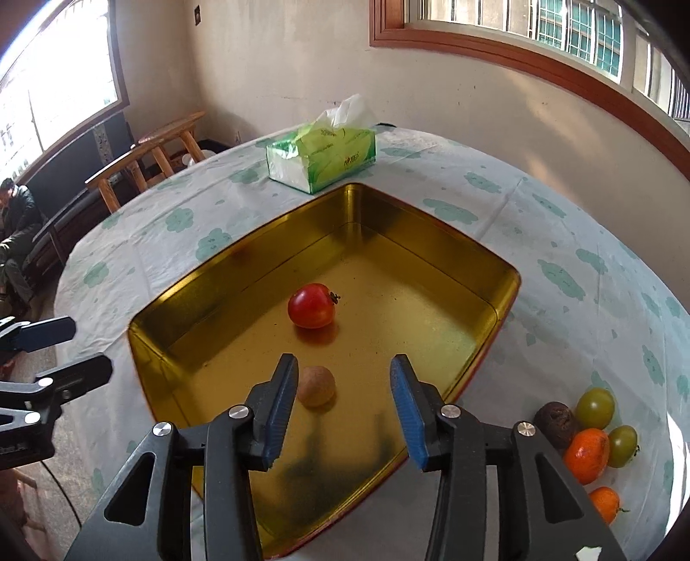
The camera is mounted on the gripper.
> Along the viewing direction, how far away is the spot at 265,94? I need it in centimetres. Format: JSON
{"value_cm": 111.3}
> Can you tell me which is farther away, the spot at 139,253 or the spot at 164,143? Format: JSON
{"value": "spot at 164,143"}
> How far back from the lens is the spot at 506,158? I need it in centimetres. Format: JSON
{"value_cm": 54.4}
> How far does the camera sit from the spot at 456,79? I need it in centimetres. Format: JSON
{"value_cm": 49.3}
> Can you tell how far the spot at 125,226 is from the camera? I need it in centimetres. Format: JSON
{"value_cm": 31.1}
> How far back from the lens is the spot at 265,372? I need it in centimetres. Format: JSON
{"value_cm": 17.4}
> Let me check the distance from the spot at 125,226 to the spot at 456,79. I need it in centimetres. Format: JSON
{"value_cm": 82.9}
